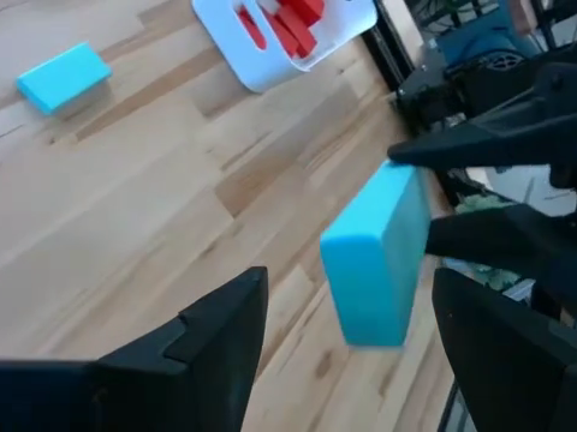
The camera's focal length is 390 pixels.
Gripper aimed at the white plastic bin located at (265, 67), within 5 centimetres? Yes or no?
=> no
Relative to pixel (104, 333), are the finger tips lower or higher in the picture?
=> higher
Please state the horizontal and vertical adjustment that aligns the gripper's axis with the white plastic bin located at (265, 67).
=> 7.0 centimetres left, 6.6 centimetres up
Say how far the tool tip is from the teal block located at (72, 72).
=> 30.9 centimetres
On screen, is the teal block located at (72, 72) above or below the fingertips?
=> above
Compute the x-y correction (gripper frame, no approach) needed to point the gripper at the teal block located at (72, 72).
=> 20.5 centimetres left, 6.1 centimetres up
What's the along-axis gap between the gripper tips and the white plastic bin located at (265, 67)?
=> 32.9 centimetres
